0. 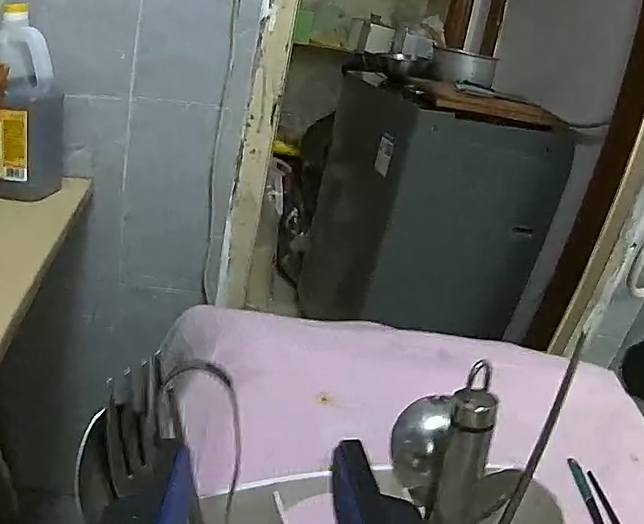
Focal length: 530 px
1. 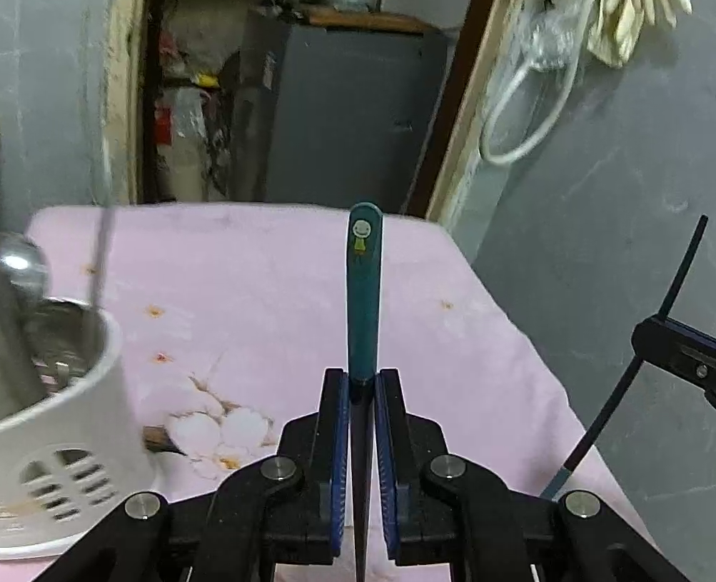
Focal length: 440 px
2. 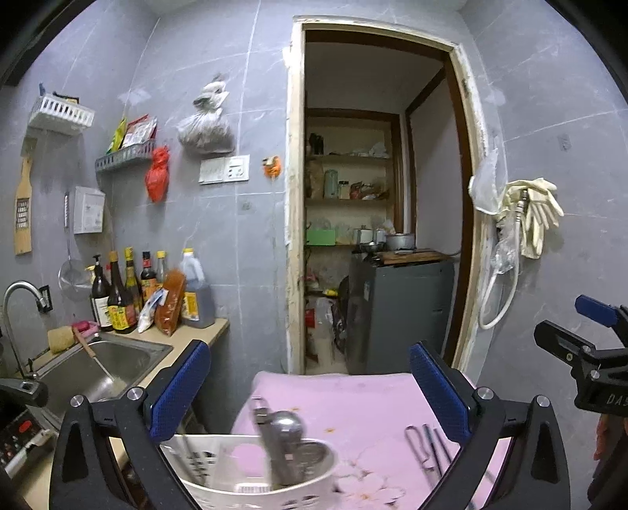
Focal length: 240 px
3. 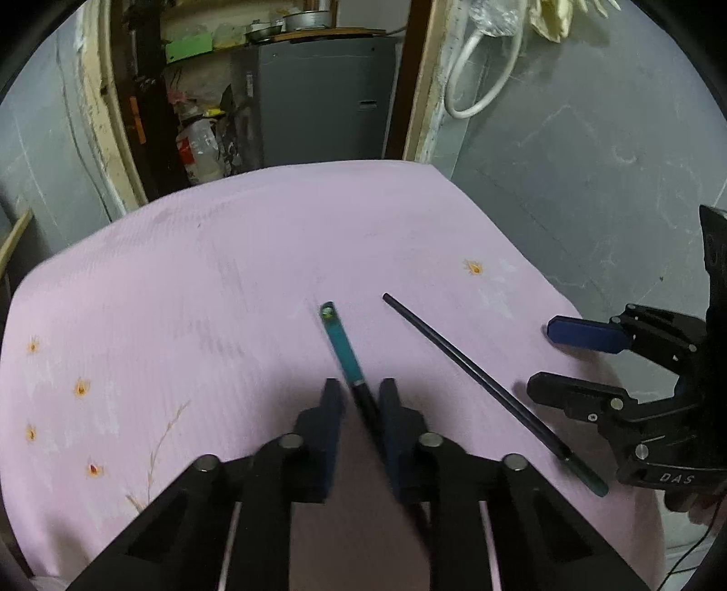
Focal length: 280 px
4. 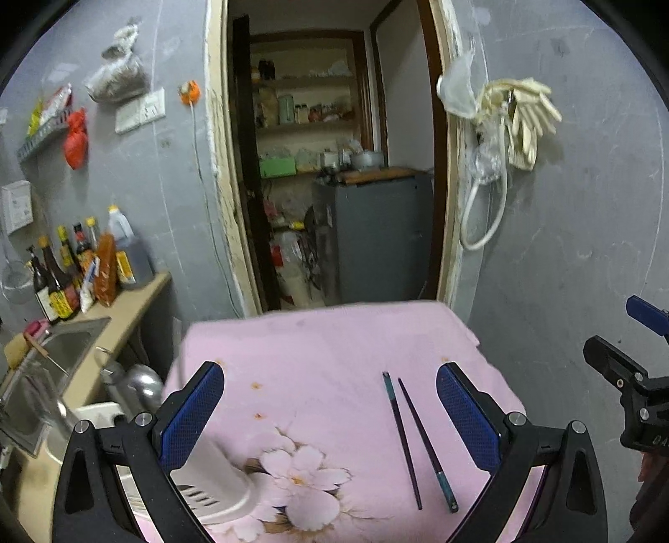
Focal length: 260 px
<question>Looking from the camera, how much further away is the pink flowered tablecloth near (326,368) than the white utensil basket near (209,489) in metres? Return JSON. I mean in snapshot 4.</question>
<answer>{"value_m": 0.20}</answer>
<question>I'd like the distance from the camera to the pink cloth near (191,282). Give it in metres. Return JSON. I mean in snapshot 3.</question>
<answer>{"value_m": 0.14}</answer>
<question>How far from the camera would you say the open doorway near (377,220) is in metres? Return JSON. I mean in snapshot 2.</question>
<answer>{"value_m": 2.06}</answer>
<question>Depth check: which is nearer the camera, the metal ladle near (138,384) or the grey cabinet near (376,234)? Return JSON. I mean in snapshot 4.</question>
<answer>{"value": "metal ladle"}</answer>
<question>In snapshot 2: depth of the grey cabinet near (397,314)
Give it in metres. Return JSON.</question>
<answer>{"value_m": 1.17}</answer>
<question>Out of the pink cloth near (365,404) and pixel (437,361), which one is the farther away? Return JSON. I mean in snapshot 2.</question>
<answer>{"value": "pink cloth near (365,404)"}</answer>
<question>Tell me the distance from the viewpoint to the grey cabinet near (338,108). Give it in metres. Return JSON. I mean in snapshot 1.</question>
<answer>{"value_m": 1.11}</answer>
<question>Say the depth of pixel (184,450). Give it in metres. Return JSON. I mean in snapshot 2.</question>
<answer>{"value_m": 0.17}</answer>
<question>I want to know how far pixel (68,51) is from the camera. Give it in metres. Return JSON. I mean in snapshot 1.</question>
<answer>{"value_m": 0.50}</answer>
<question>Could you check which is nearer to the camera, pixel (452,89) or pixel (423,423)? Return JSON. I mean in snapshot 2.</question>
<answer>{"value": "pixel (423,423)"}</answer>
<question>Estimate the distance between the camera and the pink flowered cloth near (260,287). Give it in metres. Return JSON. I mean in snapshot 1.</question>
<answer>{"value_m": 0.38}</answer>
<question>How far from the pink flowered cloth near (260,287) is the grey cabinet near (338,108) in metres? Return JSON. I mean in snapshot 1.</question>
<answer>{"value_m": 0.88}</answer>
